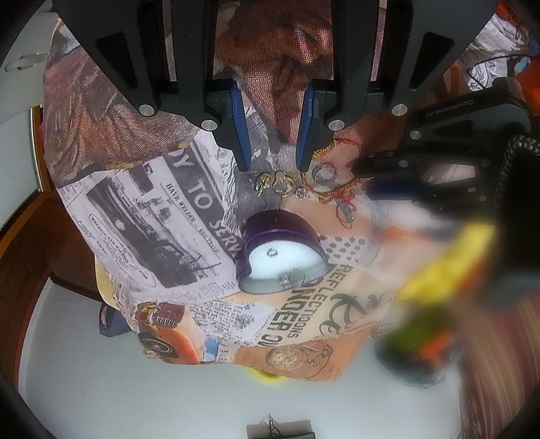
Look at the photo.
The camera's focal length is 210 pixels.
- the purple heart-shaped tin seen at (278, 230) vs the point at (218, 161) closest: The point at (218, 161).
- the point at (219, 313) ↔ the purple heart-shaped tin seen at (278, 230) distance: 237 millimeters.
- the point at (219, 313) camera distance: 323 millimeters.
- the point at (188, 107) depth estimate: 67 millimeters.
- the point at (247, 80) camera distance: 114 millimeters.
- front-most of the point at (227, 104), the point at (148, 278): The point at (227, 104).
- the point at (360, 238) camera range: 236 millimeters.
